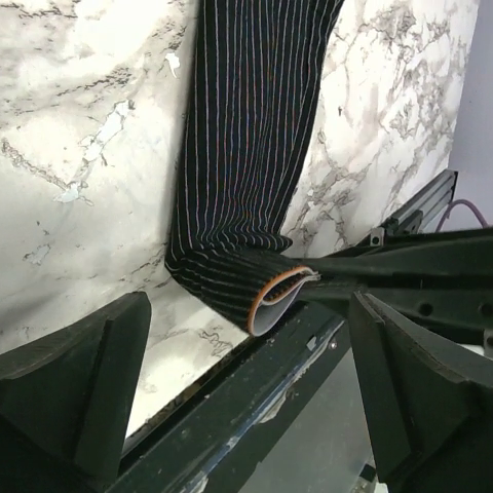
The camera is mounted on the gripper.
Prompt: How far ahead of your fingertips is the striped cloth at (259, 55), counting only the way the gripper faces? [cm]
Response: 12.4 cm.

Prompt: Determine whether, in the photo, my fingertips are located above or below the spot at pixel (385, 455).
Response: Above.

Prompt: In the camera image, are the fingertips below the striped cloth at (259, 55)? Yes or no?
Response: Yes.

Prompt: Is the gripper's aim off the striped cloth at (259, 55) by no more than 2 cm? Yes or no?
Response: No.

